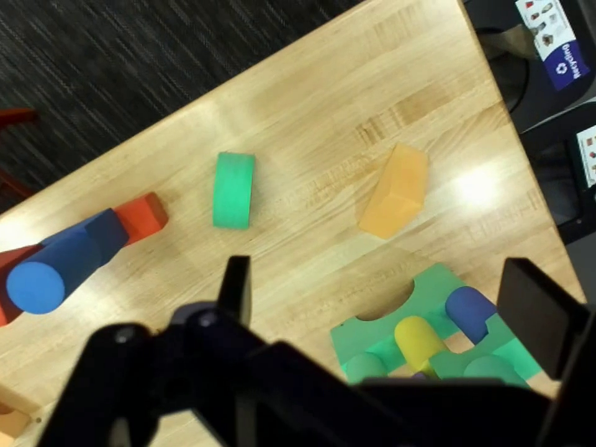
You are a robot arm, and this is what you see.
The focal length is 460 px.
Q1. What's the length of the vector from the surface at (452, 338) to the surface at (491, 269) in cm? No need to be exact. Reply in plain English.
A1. About 9 cm.

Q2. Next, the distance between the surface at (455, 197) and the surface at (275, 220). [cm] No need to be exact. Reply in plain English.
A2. About 20 cm.

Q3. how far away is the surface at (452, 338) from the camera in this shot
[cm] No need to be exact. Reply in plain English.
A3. 52 cm from the camera.

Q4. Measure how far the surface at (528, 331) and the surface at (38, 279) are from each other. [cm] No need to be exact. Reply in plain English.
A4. Close to 29 cm.

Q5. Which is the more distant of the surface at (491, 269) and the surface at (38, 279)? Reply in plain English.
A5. My answer is the surface at (491, 269).

